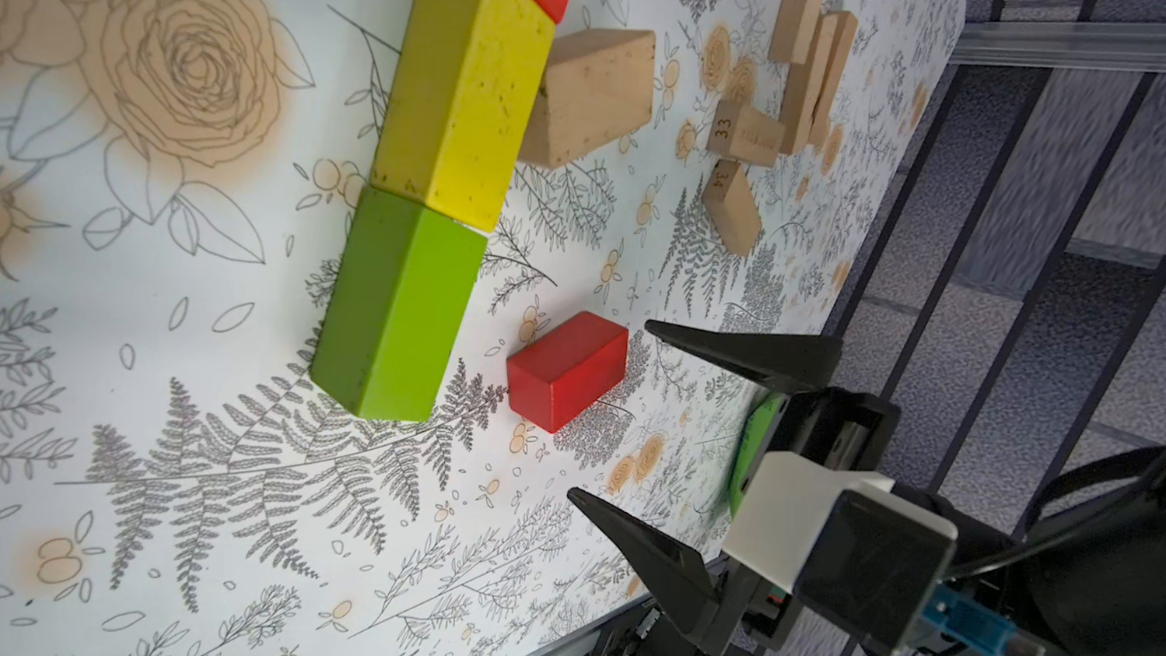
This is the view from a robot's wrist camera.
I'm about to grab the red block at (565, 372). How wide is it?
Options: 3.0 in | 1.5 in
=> 1.5 in
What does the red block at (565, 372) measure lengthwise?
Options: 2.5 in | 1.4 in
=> 2.5 in
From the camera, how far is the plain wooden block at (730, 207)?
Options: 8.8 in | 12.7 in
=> 12.7 in
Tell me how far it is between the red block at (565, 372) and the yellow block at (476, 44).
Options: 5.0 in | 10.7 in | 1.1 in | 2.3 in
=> 5.0 in
